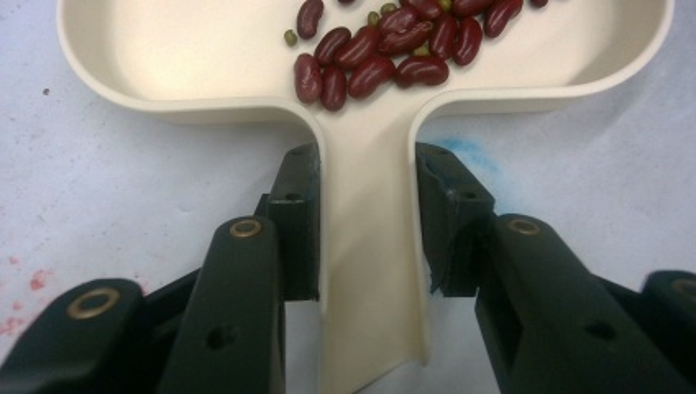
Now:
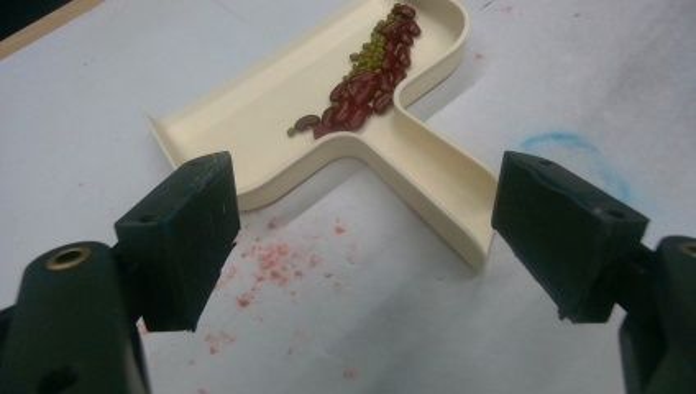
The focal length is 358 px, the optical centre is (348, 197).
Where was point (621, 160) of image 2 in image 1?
[524, 187]
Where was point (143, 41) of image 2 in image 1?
out of view
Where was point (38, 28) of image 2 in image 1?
out of view
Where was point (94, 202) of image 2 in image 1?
out of view
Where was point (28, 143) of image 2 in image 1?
out of view
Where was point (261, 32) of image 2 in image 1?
out of view
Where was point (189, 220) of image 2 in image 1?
on the gripper
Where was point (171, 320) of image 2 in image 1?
on the gripper
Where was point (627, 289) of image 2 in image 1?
on the gripper
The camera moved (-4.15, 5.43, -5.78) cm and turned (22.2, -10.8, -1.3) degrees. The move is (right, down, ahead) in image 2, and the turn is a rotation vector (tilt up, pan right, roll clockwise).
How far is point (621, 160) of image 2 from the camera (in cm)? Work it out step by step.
Same point in image 1: (524, 187)
Lens distortion: small
With the camera's turn undone = (524, 187) rotated by (-22.2, 10.8, 1.3) degrees = (635, 346)
Disparity in y = 346 − 160 = 186 px
Pixels from centre = 346 − 197 = 149 px
Depth = (focal length × move down − pixels from centre × move ahead) / disparity = (358 × 5.43 − 149 × (-5.78)) / 186 = (1943.94 − (-861.22)) / 186 = 2805.16 / 186 = 15.1 cm
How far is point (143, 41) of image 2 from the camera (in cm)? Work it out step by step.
Same point in image 1: out of view, so can't triangulate
Depth by eye ≈ 27.4 cm
